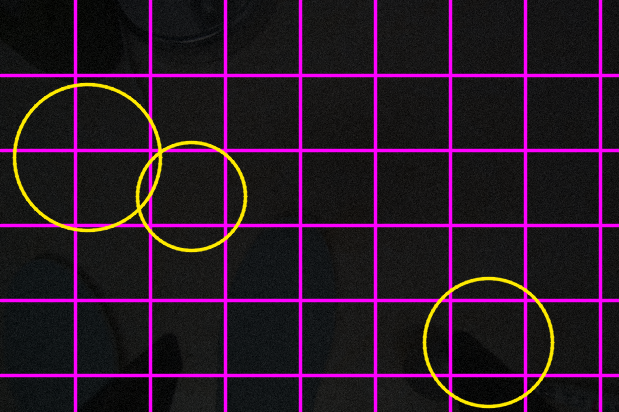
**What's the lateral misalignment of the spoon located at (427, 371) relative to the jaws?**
For the spoon located at (427, 371): 7.0 cm to the right.

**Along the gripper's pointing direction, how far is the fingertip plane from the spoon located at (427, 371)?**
4.4 cm along the approach axis.

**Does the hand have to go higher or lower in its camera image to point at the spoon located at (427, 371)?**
Camera frame says down.

